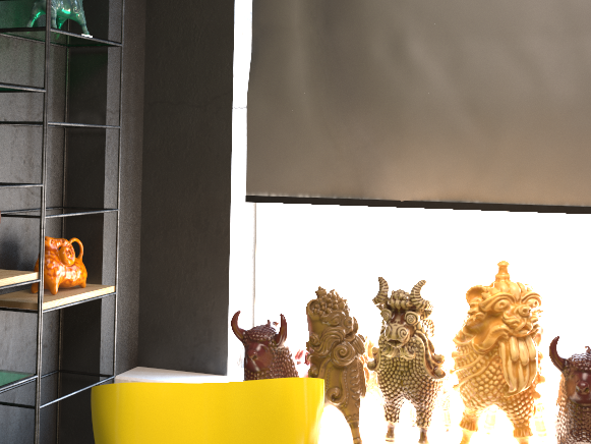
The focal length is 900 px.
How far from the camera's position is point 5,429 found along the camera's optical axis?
3.57 m

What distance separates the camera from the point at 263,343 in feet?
10.2

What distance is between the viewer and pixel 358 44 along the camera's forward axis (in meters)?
3.61

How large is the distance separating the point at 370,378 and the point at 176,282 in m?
1.08

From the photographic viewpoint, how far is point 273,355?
313 cm

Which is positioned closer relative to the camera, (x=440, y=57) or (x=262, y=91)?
(x=440, y=57)

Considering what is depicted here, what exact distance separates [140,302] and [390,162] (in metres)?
1.30

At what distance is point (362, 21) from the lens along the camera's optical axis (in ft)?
11.8

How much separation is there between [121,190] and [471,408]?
5.81 feet

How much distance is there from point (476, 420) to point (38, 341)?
1.54 meters

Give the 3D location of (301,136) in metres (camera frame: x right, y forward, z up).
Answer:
(0.03, 3.75, 0.36)

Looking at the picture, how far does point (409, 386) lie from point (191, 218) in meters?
1.36

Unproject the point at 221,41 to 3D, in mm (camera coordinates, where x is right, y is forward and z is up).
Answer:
(-323, 3855, 782)

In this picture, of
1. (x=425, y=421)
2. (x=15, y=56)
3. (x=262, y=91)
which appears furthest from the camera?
(x=262, y=91)

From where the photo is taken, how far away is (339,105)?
368 centimetres

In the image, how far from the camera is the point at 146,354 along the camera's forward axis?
4.08 metres

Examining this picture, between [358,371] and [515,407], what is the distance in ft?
1.76

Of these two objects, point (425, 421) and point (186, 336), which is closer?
point (425, 421)

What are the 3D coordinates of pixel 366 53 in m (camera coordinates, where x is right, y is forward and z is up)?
(0.29, 3.60, 0.68)

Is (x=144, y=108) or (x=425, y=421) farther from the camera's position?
(x=144, y=108)

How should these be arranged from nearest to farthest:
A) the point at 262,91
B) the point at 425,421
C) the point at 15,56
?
the point at 425,421 < the point at 15,56 < the point at 262,91

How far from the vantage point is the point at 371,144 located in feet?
11.9

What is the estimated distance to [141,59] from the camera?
156 inches
